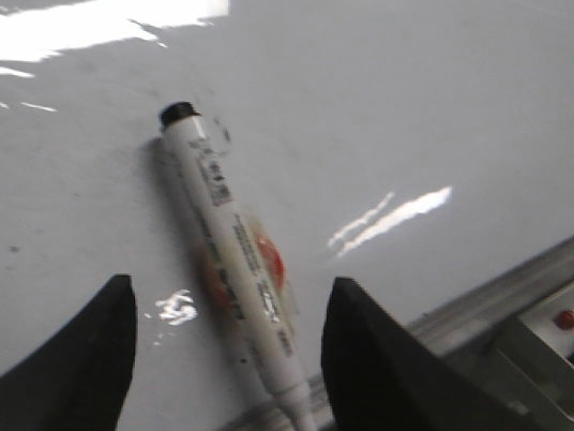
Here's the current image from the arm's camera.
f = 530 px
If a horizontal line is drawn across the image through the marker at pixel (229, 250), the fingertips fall below it.
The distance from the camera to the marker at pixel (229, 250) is 180 mm.
